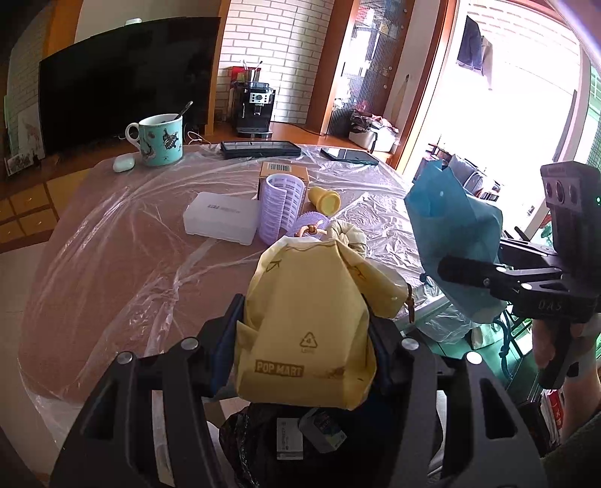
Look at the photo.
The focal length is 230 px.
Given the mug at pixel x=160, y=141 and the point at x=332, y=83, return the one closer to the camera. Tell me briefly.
The mug at pixel x=160, y=141, it seems.
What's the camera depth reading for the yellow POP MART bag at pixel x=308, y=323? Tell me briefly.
Approximately 7.4 cm.
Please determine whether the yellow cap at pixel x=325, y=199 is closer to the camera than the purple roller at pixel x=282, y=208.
No.
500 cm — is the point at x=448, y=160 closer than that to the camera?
Yes.
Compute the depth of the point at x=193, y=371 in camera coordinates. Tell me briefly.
It's 6.2 cm away.
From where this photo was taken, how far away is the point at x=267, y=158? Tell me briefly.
Roughly 41.8 cm.
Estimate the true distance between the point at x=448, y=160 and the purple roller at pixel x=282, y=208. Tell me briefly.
About 308.0 cm.
